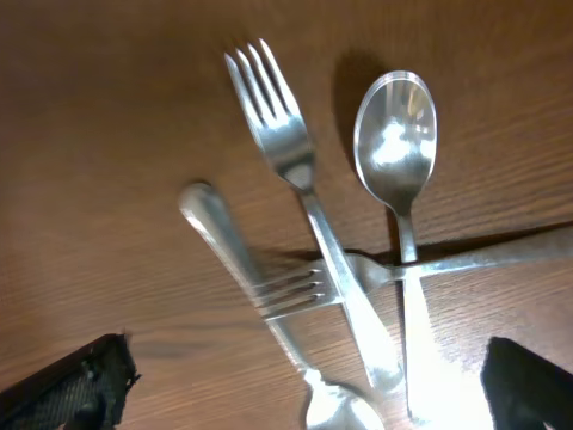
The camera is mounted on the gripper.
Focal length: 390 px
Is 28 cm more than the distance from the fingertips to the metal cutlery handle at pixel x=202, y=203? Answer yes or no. Yes
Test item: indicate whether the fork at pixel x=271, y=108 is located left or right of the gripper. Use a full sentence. Relative to the gripper, the fork at pixel x=271, y=108 is on the left.
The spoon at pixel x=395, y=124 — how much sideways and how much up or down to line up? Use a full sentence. For a straight-on approach to the spoon at pixel x=395, y=124, shift the end effector 4.7 cm right and 3.0 cm up.
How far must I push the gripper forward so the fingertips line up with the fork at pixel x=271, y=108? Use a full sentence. The forward distance from the fingertips along the tool axis to the fork at pixel x=271, y=108 is 13.1 cm.
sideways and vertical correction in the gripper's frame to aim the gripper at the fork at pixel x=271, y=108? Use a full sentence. The sideways and vertical offset from the gripper's axis to the fork at pixel x=271, y=108 is 1.7 cm left and 3.8 cm up.
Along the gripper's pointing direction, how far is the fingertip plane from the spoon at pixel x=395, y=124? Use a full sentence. The remaining forward travel before the fingers are even with the spoon at pixel x=395, y=124 is 13.1 cm.
